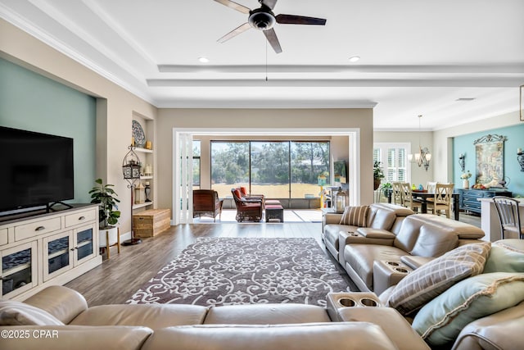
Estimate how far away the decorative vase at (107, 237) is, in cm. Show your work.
Edges: (109, 227), (109, 247)
Actual size ≈ 29.0 cm
Size in the image = 247 − 227 = 20 px
Focal length ≈ 240 px
Distance = focal length × actual size / size in the image = 240 × 29.0 / 20 = 348.0 cm
